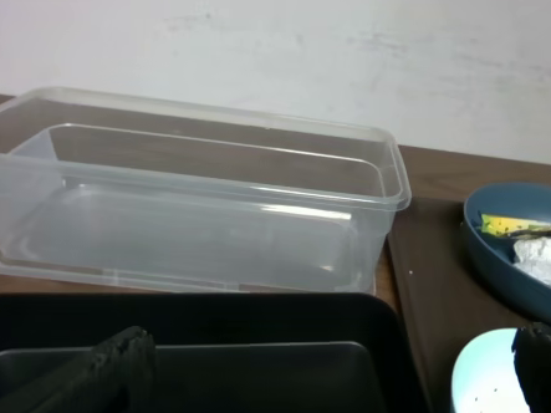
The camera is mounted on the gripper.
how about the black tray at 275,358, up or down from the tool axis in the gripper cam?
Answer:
down
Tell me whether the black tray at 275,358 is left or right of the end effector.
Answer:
left
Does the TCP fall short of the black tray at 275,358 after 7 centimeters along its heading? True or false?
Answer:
true
